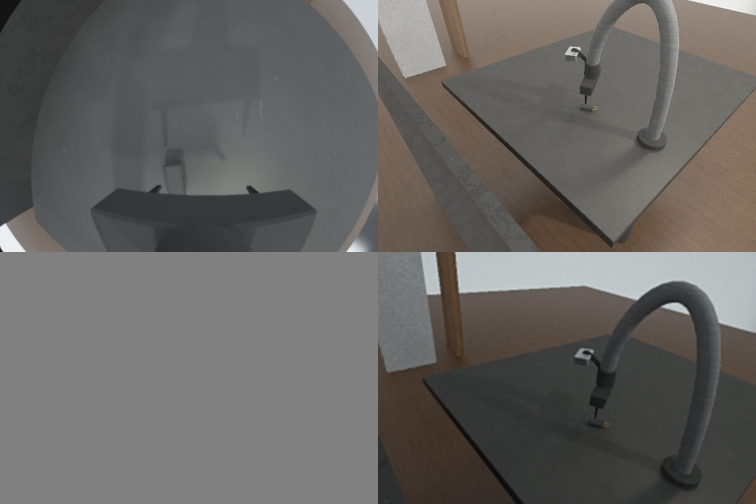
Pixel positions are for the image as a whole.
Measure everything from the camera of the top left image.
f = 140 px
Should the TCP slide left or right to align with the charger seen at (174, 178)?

left

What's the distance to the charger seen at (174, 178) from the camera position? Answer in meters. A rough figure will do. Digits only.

0.17

